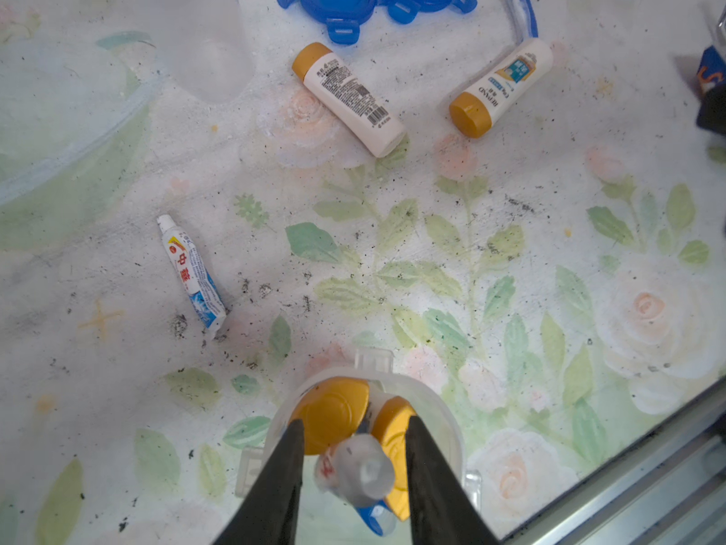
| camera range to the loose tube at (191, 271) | 233 mm |
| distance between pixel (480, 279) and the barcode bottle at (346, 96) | 194 mm |
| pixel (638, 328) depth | 285 mm |
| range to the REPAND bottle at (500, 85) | 291 mm |
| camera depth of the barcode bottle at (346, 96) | 269 mm |
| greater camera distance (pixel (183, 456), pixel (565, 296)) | pixel (565, 296) |
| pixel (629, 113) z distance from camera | 334 mm |
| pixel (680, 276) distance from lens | 300 mm |
